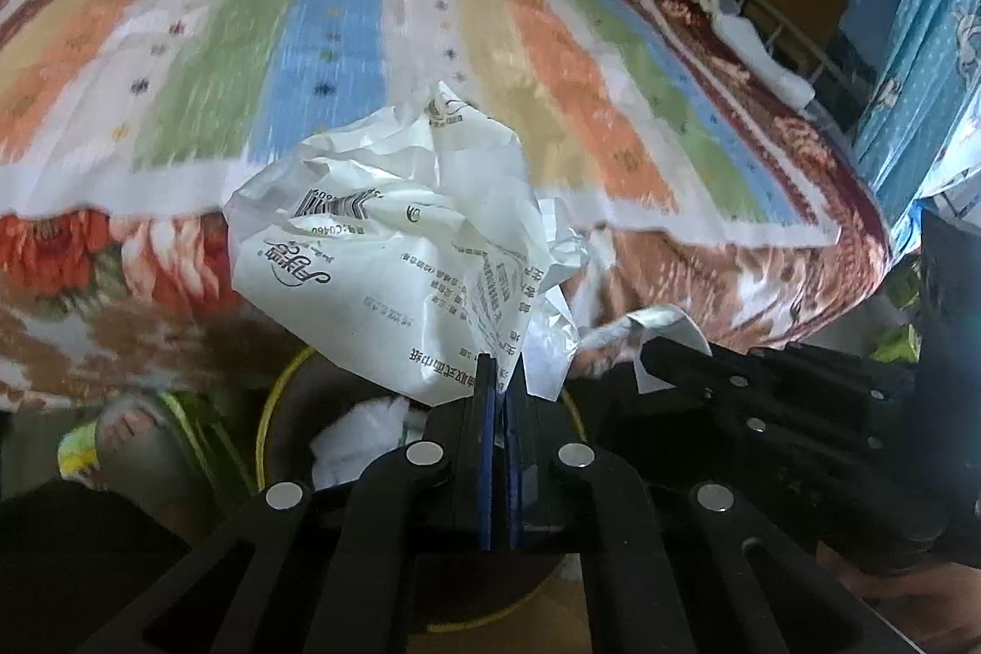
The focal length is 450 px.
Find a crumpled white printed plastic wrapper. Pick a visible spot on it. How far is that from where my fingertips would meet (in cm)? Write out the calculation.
Where the fingertips would meet: at (497, 376), depth ~ 13.1 cm
Crumpled white printed plastic wrapper: at (405, 246), depth ~ 13.7 cm
Ahead = object depth - fingertip depth = 13.7 - 13.1 = 0.6 cm
Right of the fingertips ~ -2.9 cm
Down from the fingertips ~ -3.9 cm
Straight-line distance = sqrt(ahead**2 + right**2 + down**2) = sqrt(0.6**2 + (-2.9)**2 + (-3.9)**2) = 4.9 cm
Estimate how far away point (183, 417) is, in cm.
42.9
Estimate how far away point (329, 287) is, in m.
0.132
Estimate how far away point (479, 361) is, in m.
0.117
